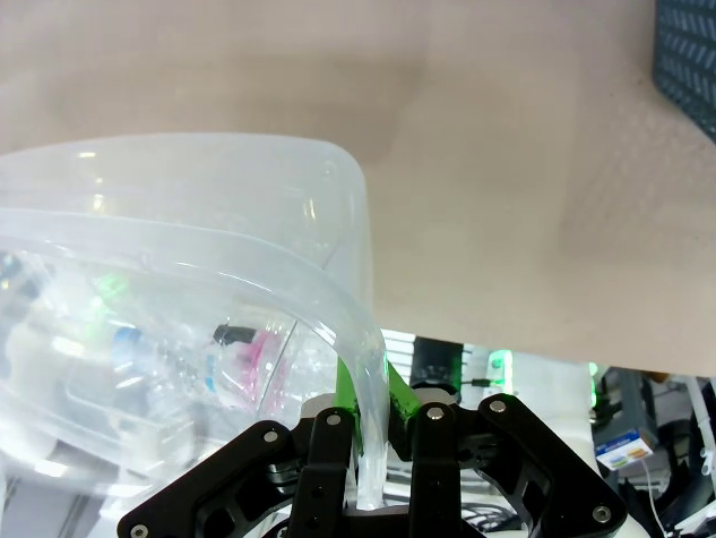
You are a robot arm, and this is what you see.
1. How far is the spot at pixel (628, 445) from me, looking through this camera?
around 120.3 cm
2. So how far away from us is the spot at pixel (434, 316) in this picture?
around 39.3 cm
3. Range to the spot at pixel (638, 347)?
around 36.8 cm
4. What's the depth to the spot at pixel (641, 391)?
around 139.0 cm
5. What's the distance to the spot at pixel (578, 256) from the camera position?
around 32.0 cm
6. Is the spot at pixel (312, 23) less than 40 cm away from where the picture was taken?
yep
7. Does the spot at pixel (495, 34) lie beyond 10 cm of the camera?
yep
